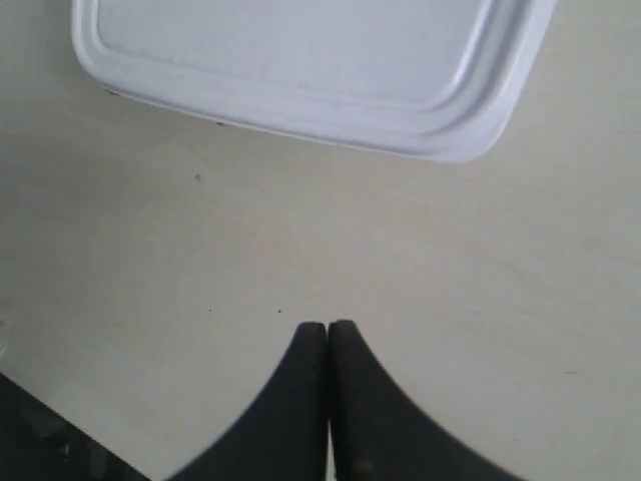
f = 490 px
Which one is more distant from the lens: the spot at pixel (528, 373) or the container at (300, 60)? The spot at pixel (528, 373).
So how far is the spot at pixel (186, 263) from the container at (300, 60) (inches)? 6.1 inches.
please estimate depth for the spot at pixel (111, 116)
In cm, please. 30.3 centimeters.
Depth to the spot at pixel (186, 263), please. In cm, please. 28.0 centimeters.
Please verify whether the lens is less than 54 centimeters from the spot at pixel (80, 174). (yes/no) Yes.
